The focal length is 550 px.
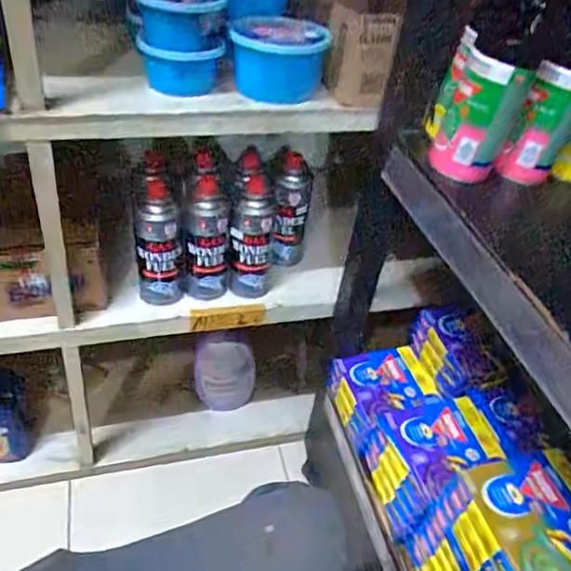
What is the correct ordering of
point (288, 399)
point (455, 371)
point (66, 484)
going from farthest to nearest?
point (288, 399)
point (66, 484)
point (455, 371)

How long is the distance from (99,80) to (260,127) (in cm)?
18.7

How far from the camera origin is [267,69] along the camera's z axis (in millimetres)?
703

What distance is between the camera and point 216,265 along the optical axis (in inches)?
31.63

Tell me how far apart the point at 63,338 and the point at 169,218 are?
0.787 feet

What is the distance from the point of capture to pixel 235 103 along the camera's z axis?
1.971 feet

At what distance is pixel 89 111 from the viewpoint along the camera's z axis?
1.924ft

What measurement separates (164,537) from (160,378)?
2.575ft

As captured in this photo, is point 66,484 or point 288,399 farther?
point 288,399

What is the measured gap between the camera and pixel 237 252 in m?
0.796

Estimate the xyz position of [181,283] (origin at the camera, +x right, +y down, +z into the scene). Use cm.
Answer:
(-15.2, -0.3, 81.0)

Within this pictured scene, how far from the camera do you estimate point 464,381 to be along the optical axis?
80.6cm

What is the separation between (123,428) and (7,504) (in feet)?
0.768

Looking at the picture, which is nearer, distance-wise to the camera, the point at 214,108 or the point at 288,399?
the point at 214,108

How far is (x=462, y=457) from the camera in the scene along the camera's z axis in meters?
0.723

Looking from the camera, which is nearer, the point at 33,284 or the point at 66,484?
the point at 33,284

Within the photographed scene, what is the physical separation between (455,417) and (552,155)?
1.208ft

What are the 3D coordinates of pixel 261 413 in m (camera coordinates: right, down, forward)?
(-0.048, 0.261, 1.124)

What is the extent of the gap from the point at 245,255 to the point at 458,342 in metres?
0.347

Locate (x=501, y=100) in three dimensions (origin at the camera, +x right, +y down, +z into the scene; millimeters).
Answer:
(192, -164, 489)

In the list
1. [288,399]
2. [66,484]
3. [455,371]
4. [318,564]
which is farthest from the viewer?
[288,399]

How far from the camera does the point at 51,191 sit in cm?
66.8

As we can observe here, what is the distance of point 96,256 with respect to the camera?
0.774m
